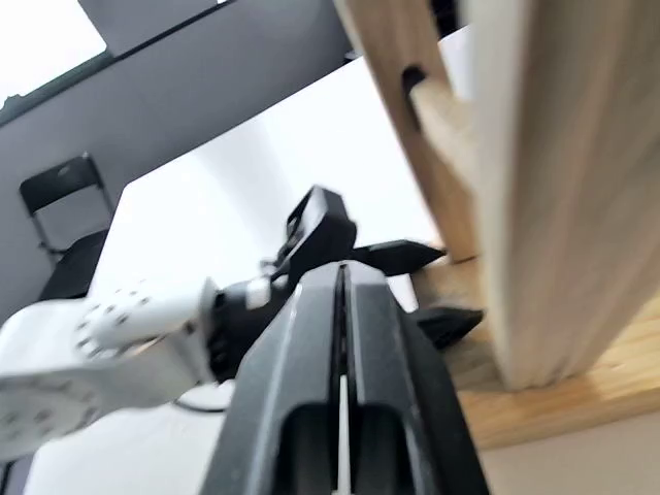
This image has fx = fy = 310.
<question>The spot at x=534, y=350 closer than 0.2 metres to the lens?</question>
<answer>yes</answer>
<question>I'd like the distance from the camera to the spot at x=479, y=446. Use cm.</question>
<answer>Its depth is about 15.6 centimetres.</answer>
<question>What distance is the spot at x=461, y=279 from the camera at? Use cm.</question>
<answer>That's 22.0 centimetres.</answer>
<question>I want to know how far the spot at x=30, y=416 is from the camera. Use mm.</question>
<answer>136 millimetres, roughly.</answer>
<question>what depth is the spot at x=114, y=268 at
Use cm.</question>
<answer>44.2 centimetres, roughly.</answer>
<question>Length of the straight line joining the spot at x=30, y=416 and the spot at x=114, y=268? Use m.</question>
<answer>The distance is about 0.357 metres.</answer>
